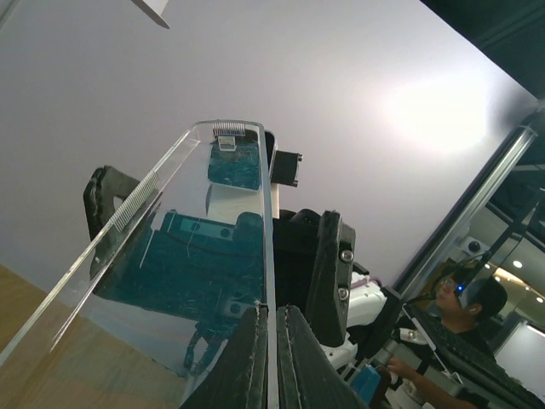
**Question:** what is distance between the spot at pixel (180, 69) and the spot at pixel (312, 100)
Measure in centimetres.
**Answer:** Roughly 28.1 centimetres in a straight line.

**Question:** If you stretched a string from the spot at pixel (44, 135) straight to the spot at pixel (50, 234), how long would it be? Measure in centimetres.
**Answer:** That's roughly 20.5 centimetres.

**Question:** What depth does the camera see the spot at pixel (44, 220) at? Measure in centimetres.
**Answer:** I'd say 68.9 centimetres.

